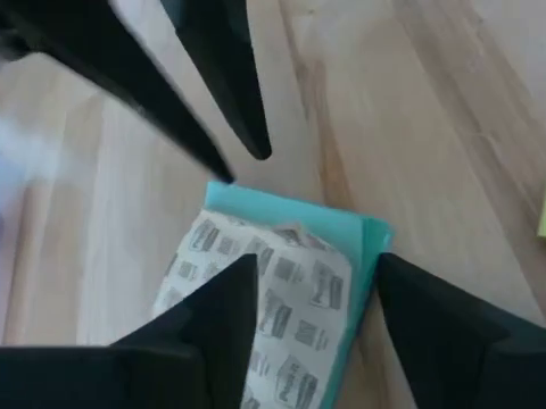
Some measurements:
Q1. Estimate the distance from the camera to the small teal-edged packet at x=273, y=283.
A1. 0.103m from the camera.

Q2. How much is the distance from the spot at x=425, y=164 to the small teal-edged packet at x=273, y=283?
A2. Looks like 0.055m.

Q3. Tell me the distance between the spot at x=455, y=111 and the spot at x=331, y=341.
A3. I'd say 0.074m.

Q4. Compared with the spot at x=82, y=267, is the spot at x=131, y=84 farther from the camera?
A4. No

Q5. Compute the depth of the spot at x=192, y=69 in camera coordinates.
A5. Looks like 0.194m.

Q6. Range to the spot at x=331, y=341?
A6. 0.092m or so.

